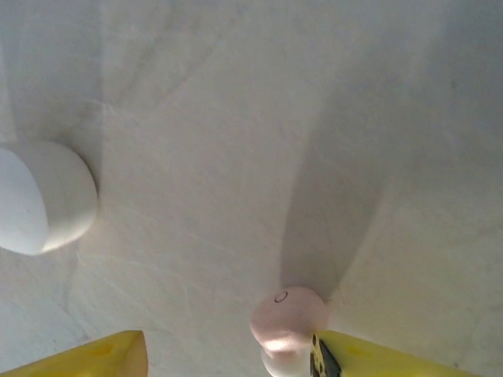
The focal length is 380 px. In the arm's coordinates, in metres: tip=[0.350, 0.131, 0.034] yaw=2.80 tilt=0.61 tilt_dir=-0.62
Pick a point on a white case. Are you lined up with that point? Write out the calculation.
White case: at (28, 197)
Spot straight below the gripper: (253, 325)
Error right in the image ≈ -0.077 m
Error up in the image ≈ 0.028 m
Image right, in the arm's axes = (cos(yaw), sin(yaw)) = (cos(2.80), sin(2.80)) = (-0.942, 0.335)
Image up, in the arm's axes = (-sin(yaw), cos(yaw)) = (-0.335, -0.942)
Move = error right · image right + error up · image up = -0.077 · (-0.942, 0.335) + 0.028 · (-0.335, -0.942) = (0.063, -0.052) m
New position = tip + move = (0.350, 0.131) + (0.063, -0.052) = (0.413, 0.079) m
Distance to move = √(0.063² + (-0.052)²) = 0.082 m
Lined up (within 0.02 m)? 0.082 ≥ 0.02, so no
